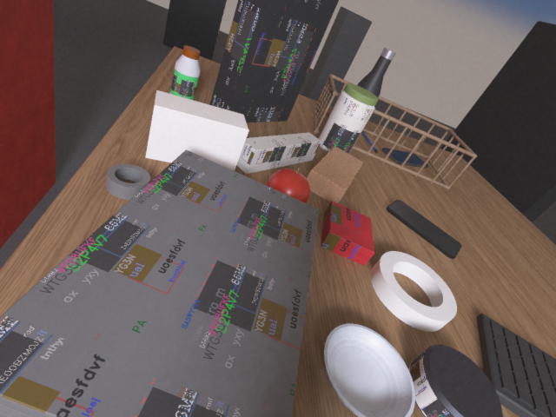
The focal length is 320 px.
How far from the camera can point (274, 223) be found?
0.365 metres

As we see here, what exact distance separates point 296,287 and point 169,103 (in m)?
0.304

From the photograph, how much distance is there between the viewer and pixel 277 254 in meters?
0.328

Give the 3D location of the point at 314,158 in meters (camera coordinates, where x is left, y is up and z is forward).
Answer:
(-0.077, 0.107, 0.690)

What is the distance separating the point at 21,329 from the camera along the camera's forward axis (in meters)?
0.191

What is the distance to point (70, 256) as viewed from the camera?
23.9 cm

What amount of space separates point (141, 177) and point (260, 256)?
0.200 meters

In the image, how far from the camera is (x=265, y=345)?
0.802 ft

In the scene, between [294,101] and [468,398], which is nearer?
[468,398]

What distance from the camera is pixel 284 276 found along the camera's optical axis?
0.307 meters

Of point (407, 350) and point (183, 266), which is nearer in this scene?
point (183, 266)

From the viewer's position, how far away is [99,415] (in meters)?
0.174

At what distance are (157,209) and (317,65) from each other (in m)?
2.650

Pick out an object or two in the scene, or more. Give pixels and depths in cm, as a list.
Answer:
- jar (347, 118): 68.7 cm
- bottle (186, 74): 60.2 cm
- phone (425, 228): 61.4 cm

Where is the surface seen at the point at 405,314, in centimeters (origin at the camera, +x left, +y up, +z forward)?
(-15.8, -13.1, 40.0)

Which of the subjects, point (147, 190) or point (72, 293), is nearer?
point (72, 293)

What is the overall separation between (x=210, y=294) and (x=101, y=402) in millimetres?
101

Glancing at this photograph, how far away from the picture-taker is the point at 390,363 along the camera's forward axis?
13.06 inches
